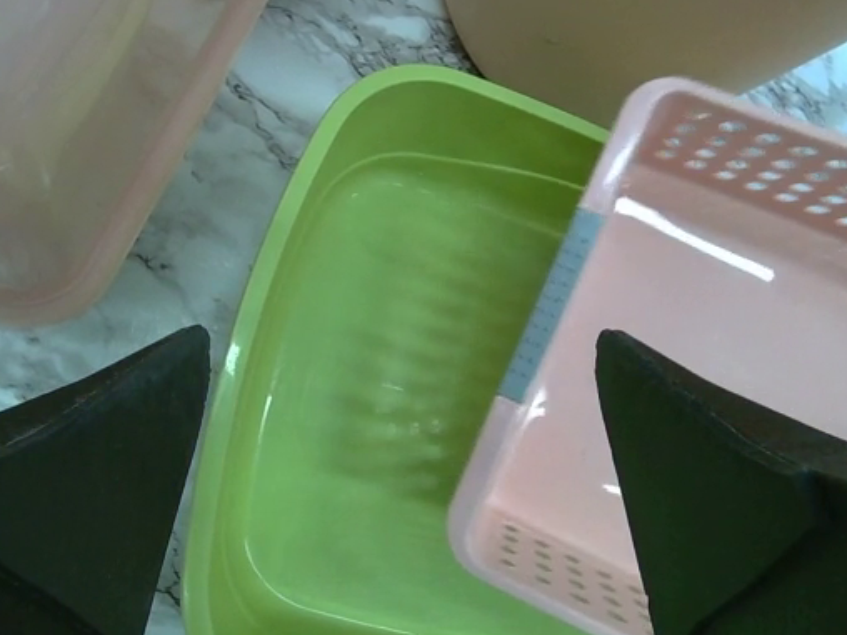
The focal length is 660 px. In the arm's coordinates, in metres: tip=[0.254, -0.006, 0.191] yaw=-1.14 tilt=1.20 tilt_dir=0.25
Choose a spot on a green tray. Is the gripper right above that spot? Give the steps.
Green tray: pixel (427, 207)
Spot straight below the gripper: (259, 401)
Error right in the image ≈ 0.085 m
Error up in the image ≈ 0.109 m
Image right, in the arm's axes = (cos(yaw), sin(yaw)) = (cos(-1.14), sin(-1.14)) = (0.418, -0.909)
Image up, in the arm's axes = (-sin(yaw), cos(yaw)) = (0.909, 0.418)
Move = error right × image right + error up × image up = 0.085 × (0.418, -0.909) + 0.109 × (0.909, 0.418) = (0.135, -0.032) m
Target = tip + move = (0.254, -0.006) + (0.135, -0.032) = (0.389, -0.038) m
Length of the move = √(0.135² + (-0.032)²) = 0.139 m
Lined up (within 0.02 m)? 0.139 ≥ 0.02, so no
